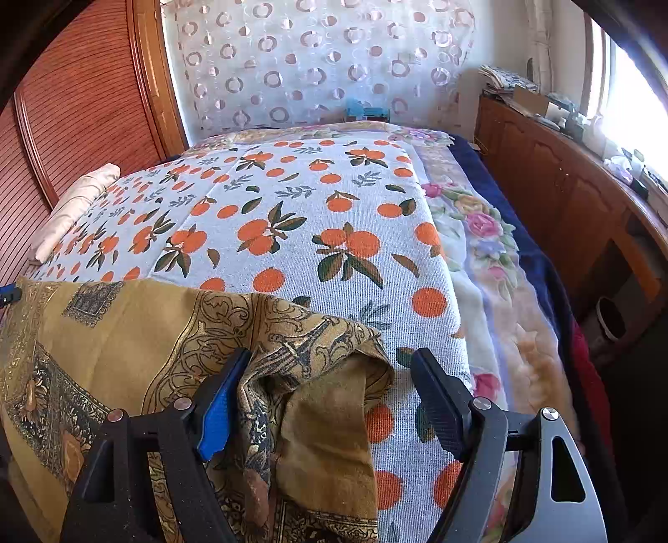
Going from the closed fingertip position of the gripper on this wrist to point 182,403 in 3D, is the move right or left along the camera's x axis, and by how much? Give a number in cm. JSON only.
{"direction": "left", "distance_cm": 5.3}

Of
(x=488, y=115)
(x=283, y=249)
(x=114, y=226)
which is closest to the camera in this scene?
(x=283, y=249)

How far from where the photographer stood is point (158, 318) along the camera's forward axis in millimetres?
139

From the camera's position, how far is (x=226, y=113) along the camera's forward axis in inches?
65.48

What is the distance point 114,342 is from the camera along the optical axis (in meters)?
0.12

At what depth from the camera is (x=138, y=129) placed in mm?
805

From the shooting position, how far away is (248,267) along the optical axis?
185mm

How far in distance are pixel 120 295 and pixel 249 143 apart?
1.16 m

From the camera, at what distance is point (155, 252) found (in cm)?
20.8

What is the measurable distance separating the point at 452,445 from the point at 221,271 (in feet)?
0.60

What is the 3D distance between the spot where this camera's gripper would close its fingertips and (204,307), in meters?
0.08

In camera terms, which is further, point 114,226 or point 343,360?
point 114,226

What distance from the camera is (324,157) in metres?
0.28

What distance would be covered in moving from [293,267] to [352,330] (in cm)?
7.5

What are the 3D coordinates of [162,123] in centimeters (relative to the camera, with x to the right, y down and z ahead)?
(-90.9, -87.2, 96.4)

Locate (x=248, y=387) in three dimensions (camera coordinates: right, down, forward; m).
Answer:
(-0.033, 0.040, 0.094)

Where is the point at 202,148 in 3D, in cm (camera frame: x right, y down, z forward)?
(-63.6, -67.3, 103.5)

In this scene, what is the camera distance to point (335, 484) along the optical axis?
86 millimetres

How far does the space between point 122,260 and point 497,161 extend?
1.96 metres

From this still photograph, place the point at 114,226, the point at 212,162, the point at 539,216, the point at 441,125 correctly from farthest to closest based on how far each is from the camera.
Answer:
the point at 441,125 → the point at 539,216 → the point at 212,162 → the point at 114,226

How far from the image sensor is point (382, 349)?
130mm

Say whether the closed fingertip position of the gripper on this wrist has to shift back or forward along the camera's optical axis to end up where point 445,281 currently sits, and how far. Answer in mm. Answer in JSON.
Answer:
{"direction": "forward", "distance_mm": 34}

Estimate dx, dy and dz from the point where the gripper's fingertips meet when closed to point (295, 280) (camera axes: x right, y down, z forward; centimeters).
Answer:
(-2.5, -4.0, 4.4)

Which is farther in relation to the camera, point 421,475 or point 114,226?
point 114,226

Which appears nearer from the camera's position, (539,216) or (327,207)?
(327,207)

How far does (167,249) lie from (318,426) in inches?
8.10

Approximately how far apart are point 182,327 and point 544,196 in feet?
5.07
